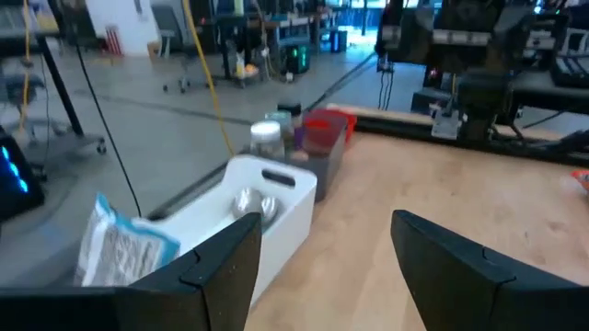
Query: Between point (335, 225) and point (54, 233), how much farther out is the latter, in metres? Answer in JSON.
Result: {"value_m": 1.30}
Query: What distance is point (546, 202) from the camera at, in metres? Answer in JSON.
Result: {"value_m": 0.46}
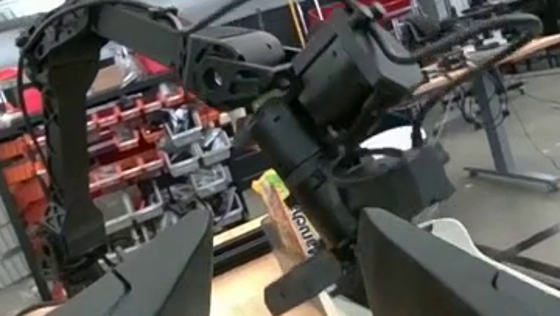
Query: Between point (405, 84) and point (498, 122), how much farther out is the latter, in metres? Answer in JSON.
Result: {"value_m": 2.65}
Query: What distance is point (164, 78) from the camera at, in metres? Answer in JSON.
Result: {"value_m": 2.26}
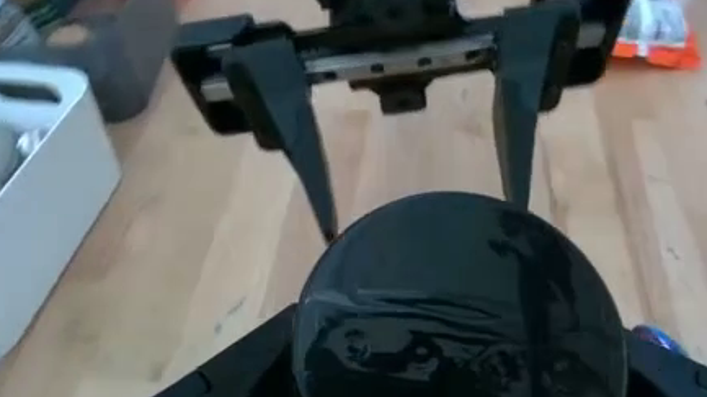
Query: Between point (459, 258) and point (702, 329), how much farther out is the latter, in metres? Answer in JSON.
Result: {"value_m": 0.22}
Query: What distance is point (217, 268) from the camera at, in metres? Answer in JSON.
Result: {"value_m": 0.36}
